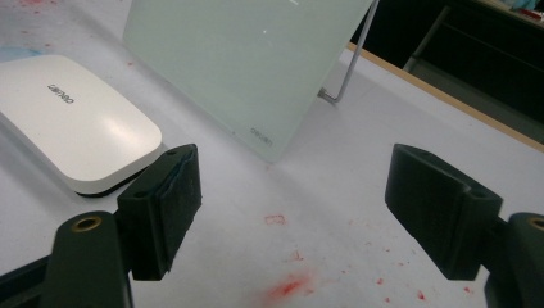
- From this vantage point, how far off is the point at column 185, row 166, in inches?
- about 3.5 in
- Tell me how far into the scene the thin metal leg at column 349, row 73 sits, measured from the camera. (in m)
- about 0.282 m
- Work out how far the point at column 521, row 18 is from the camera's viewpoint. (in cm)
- about 132.4 cm
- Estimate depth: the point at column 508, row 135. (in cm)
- about 38.7 cm
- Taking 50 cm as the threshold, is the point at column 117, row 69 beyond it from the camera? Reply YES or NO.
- NO
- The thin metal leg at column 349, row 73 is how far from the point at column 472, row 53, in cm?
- about 160.1 cm
